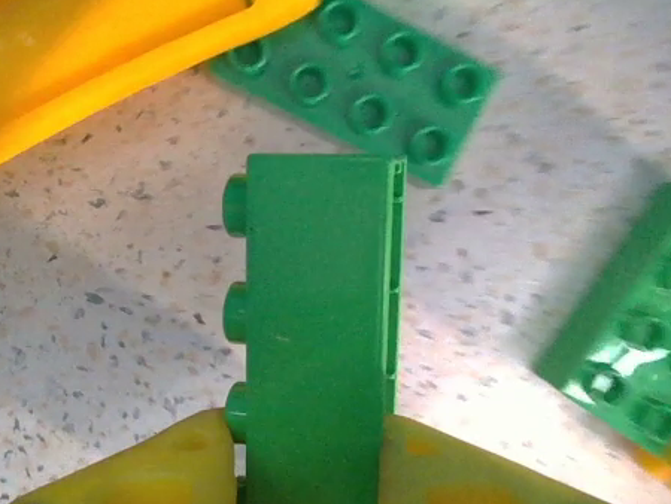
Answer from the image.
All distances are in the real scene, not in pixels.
Query: Please estimate how far point [103, 279] lies from point [106, 79]. Round it.
Result: around 6 cm
Query: From this vantage point, how far off is point [650, 276]? Round it.
Result: around 15 cm
Query: How far from the camera would you say point [103, 279] is? Round it.
Result: around 16 cm
Query: Measure how far point [173, 221] and point [243, 134] are from each other. Round it.
Result: around 3 cm
Query: Tell me the distance from the viewpoint to point [39, 57]. Round it.
Result: around 11 cm
